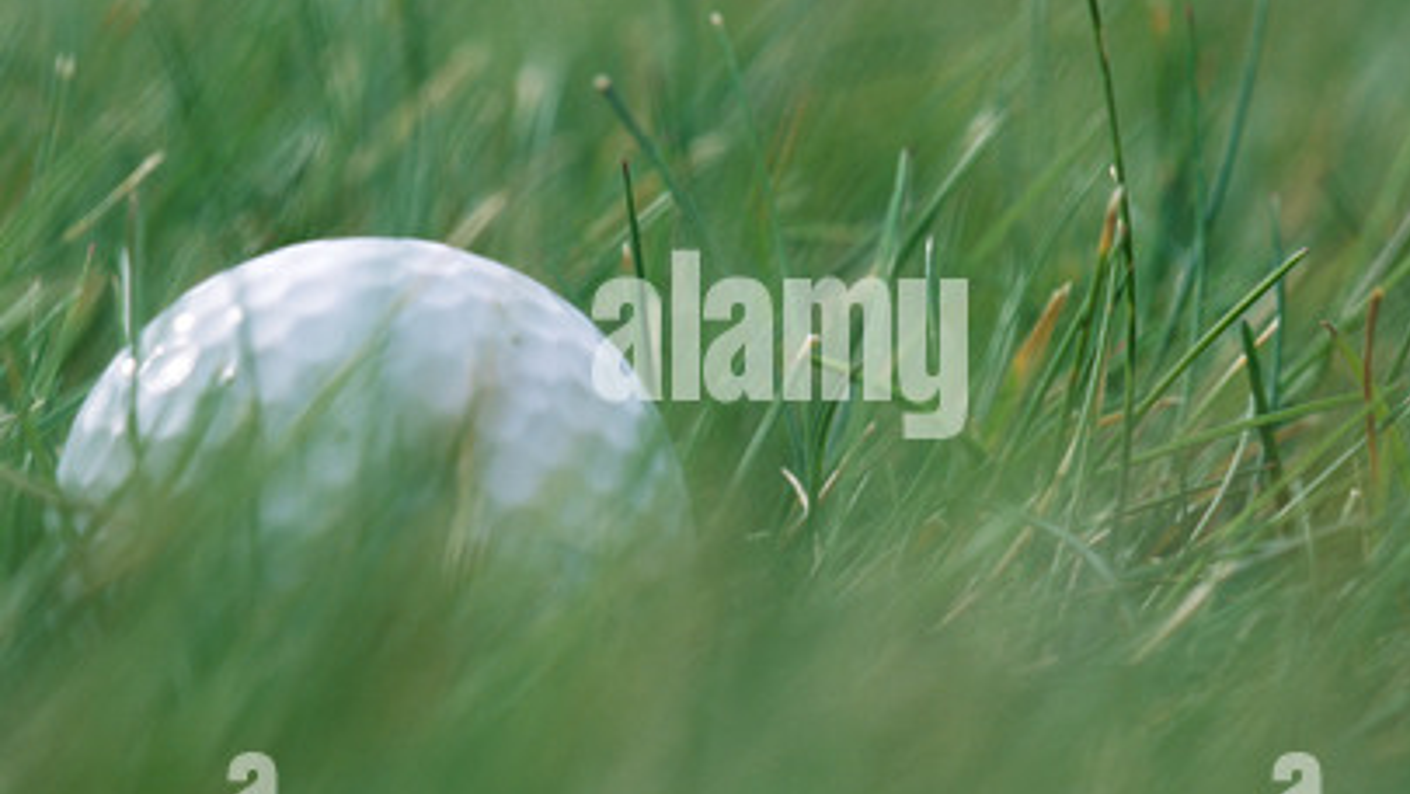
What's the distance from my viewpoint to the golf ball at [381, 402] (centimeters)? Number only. 20.4
